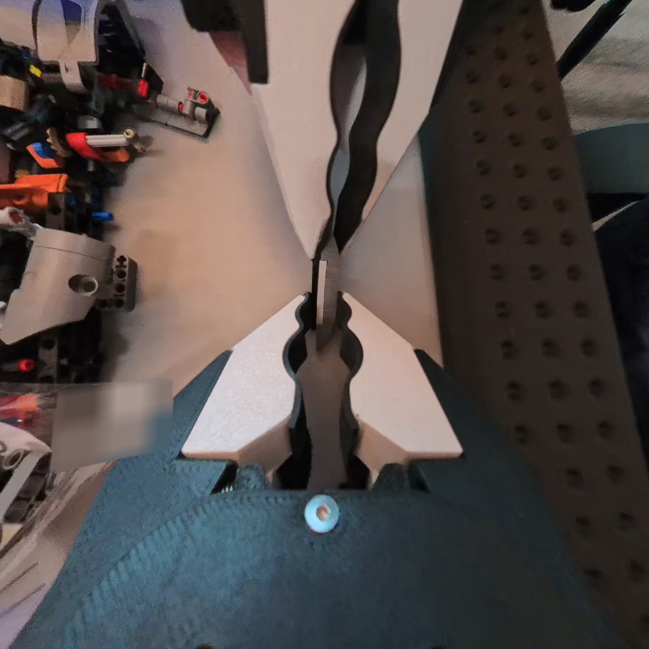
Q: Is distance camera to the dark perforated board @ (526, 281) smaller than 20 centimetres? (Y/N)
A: Y
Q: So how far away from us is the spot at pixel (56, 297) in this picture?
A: Its depth is about 10.5 centimetres.
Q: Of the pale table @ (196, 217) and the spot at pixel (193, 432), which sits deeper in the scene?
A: The more distant is the pale table @ (196, 217).
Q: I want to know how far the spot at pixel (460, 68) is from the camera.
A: 17.4 centimetres from the camera.
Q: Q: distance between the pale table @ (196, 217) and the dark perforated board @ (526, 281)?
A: 19.5 centimetres
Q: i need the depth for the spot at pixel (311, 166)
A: Estimated at 9.4 centimetres.
